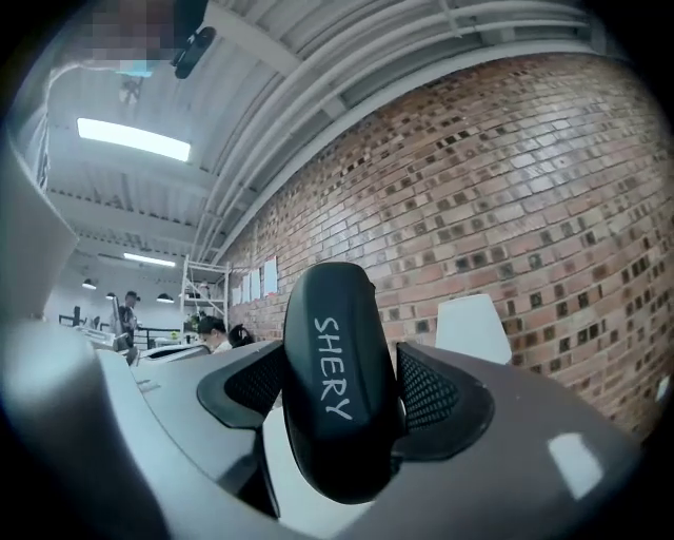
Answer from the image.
in the picture how much farther away point (213, 262) is than point (312, 179)
1: 2.11 m 2: 5.21 m 3: 3.32 m
1
in the picture how much farther away point (195, 232) is than point (233, 285)
1: 0.31 m 2: 3.10 m 3: 0.67 m 4: 1.44 m
3
in the picture how much farther away point (278, 214) is than point (430, 281)
1: 0.28 m 2: 0.80 m 3: 0.47 m
2
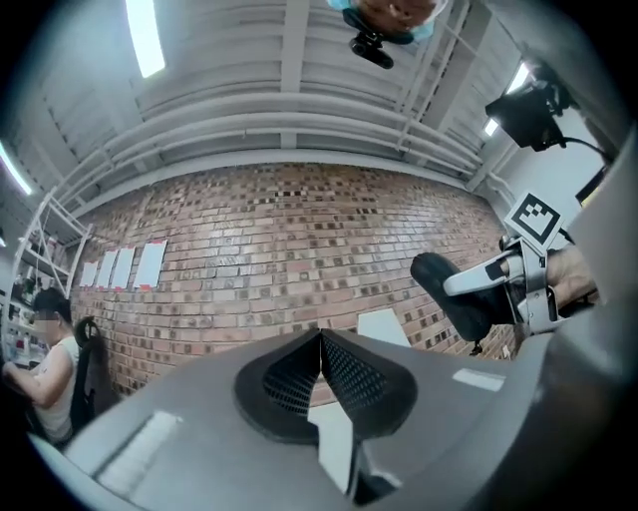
in the picture how much farther away point (451, 215) is than point (317, 116)
1: 0.18 m 2: 0.27 m
2
in the picture how much farther away point (430, 179) is than point (336, 180)
1: 0.39 m 2: 1.11 m 3: 0.23 m 4: 0.66 m
1
